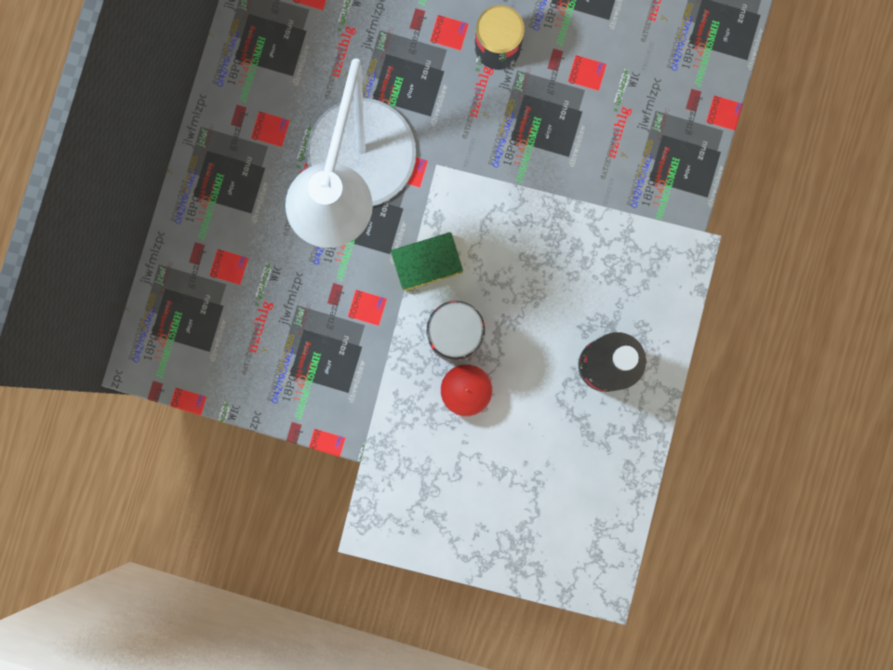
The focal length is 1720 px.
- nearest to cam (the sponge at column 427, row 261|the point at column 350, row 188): the point at column 350, row 188
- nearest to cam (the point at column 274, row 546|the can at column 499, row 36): the can at column 499, row 36
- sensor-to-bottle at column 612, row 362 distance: 7.1 feet
